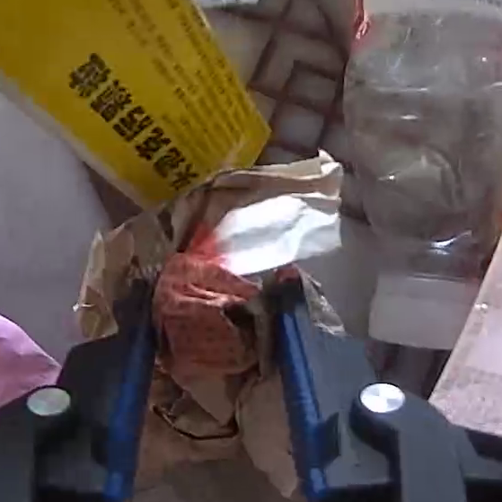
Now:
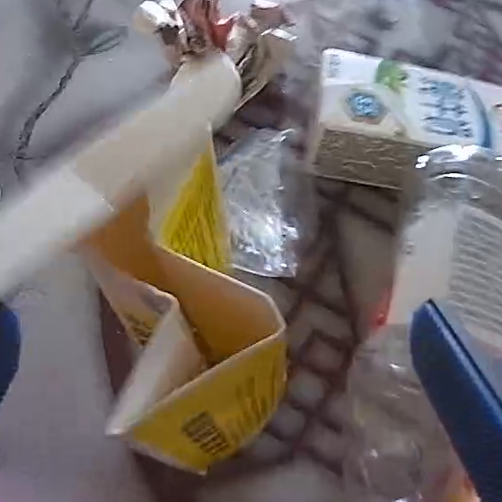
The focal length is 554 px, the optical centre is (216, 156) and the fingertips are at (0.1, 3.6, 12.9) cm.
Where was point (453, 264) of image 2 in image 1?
out of view
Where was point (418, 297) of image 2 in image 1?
out of view
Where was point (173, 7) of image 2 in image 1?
out of view
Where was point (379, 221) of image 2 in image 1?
out of view
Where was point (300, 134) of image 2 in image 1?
out of view
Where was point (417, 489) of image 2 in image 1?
[457, 212]
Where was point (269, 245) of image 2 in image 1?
out of view
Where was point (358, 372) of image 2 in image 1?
[353, 94]
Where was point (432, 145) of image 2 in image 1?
out of view
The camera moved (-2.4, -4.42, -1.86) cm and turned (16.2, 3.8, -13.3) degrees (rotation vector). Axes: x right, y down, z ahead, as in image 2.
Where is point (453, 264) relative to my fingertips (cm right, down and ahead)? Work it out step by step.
In image 1: out of view, so can't triangulate
Estimated depth ~ 17.9 cm
Right of the camera ~ 8.3 cm
Down from the camera ~ 3.8 cm
From the fingertips = (right, down, depth) - fingertips = (8.3, 3.8, 17.9) - (0.1, 3.6, 12.9) = (8.2, 0.2, 5.0) cm
Would closing now pinch that exact spot? no
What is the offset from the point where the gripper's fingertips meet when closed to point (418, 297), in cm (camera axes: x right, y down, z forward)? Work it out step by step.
In image 1: out of view, so can't triangulate
Estimated depth ~ 17.5 cm
Right of the camera ~ 6.8 cm
Down from the camera ~ 4.8 cm
From the fingertips = (right, down, depth) - fingertips = (6.8, 4.8, 17.5) - (0.1, 3.6, 12.9) = (6.7, 1.2, 4.6) cm
Would closing now pinch that exact spot? no
